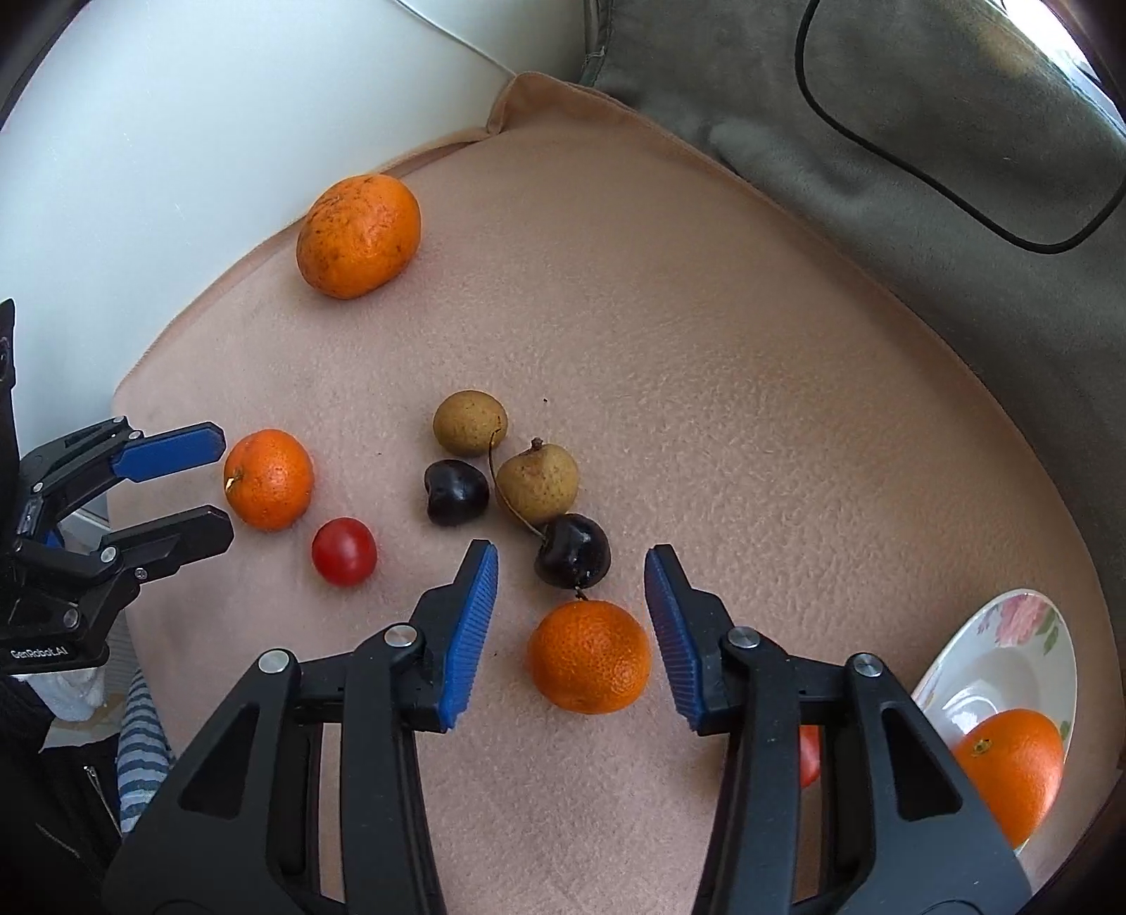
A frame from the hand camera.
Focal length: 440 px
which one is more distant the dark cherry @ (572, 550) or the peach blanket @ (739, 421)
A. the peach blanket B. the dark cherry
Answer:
A
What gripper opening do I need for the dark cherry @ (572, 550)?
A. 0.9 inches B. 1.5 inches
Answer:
A
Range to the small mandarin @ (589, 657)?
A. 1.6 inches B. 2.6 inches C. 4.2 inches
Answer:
C
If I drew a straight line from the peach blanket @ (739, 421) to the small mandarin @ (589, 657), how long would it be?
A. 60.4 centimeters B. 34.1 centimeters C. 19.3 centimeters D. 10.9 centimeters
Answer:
D
